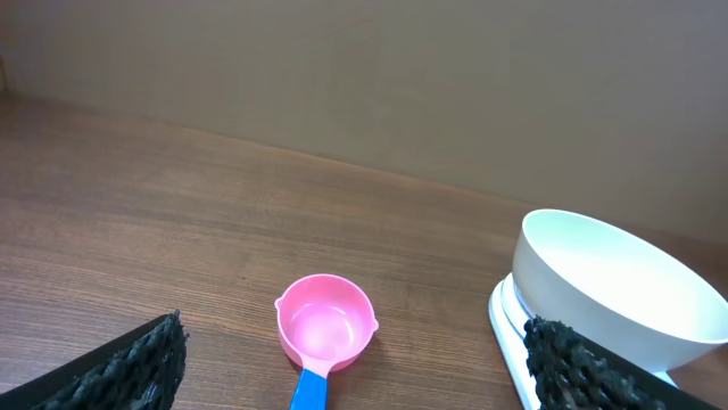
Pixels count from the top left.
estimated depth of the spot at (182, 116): 59.4 centimeters
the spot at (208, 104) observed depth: 58.4 centimeters
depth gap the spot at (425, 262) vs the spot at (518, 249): 10.3 centimeters
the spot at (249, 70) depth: 55.9 centimeters
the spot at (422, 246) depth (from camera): 45.4 centimeters
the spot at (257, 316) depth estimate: 30.5 centimeters
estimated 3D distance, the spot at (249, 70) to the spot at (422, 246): 37.0 centimeters
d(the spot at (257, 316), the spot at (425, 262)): 20.3 centimeters
